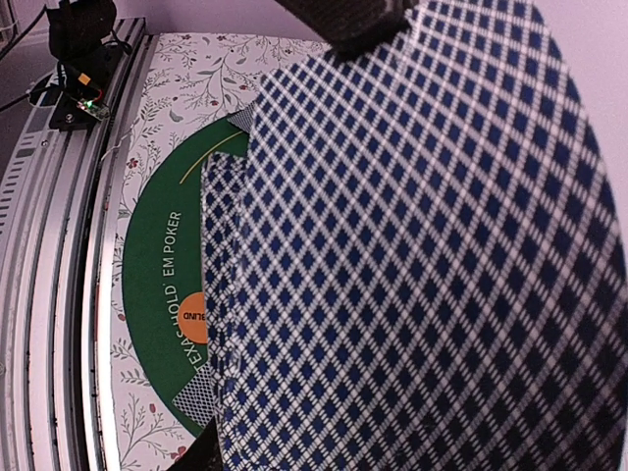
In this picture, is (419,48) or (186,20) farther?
(186,20)

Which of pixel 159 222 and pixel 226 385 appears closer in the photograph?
pixel 226 385

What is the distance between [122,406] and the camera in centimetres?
22.8

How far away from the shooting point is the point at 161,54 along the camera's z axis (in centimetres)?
45.2

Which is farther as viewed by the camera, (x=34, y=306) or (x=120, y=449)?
(x=34, y=306)

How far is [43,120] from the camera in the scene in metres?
0.335

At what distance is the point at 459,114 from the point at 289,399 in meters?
0.055

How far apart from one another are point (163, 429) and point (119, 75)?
471 mm

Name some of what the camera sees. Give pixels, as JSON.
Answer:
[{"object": "deck", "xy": [412, 255]}]

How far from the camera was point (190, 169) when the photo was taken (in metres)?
0.359

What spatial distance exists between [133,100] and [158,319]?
1.012ft

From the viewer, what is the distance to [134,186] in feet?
1.089

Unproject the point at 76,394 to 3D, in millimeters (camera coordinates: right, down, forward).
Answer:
(-219, 148, 226)

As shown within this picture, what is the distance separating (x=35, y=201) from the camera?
28.5cm

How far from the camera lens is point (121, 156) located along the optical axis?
346 mm

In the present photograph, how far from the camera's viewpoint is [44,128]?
33.1 cm

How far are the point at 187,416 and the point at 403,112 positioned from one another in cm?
28.4

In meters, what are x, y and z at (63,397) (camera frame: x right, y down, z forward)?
(-0.224, 0.146, 0.213)
